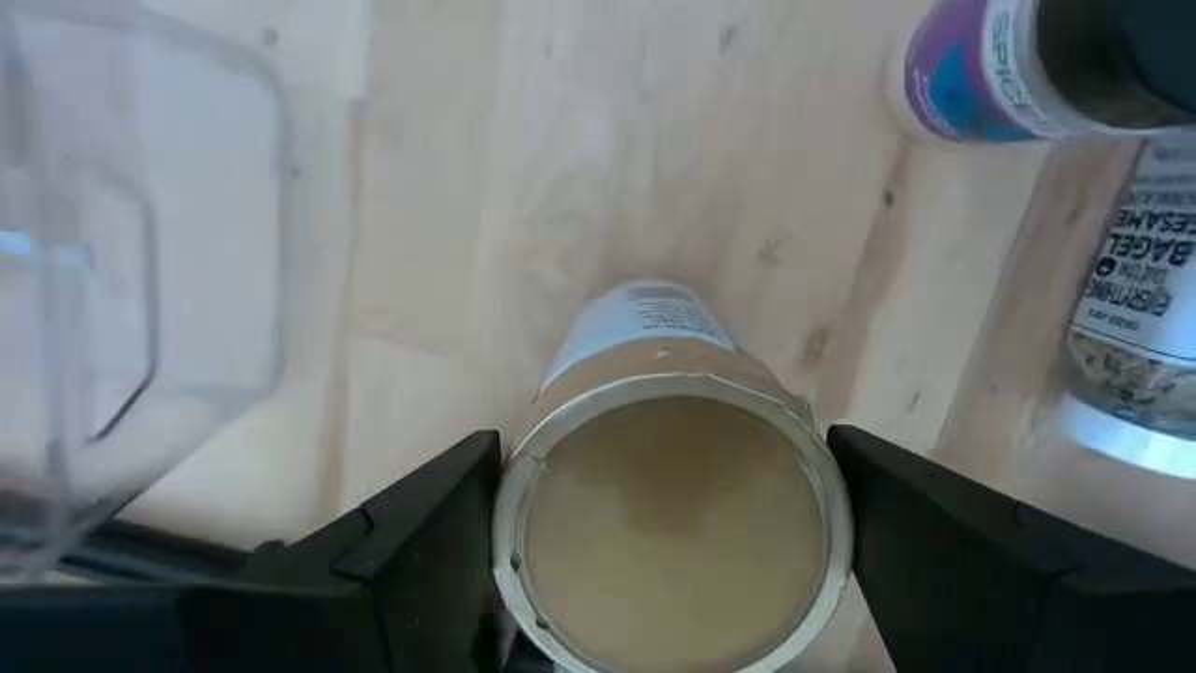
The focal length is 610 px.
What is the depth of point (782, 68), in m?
0.195
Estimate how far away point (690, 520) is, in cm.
9.0
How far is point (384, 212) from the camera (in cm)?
22.9
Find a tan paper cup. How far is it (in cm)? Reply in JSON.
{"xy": [675, 513], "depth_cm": 9.0}
